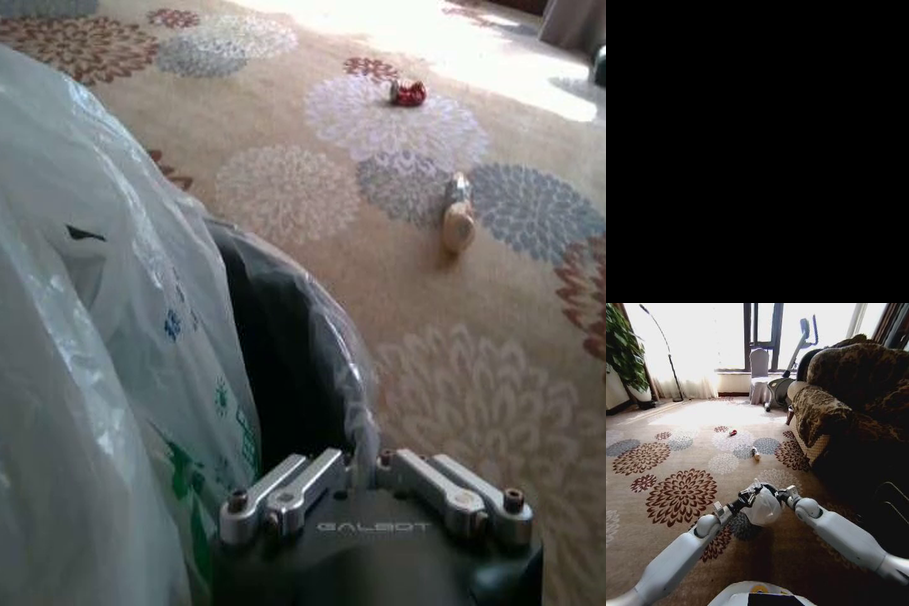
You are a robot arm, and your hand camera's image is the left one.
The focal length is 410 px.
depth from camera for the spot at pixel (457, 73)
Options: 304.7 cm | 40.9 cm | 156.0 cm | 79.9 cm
156.0 cm

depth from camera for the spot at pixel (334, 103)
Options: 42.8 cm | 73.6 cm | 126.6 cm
126.6 cm

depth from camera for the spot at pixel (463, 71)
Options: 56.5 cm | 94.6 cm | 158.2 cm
158.2 cm

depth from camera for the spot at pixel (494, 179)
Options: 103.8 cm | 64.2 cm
103.8 cm

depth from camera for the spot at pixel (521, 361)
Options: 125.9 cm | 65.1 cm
65.1 cm

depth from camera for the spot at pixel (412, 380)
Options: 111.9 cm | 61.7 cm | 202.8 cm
61.7 cm

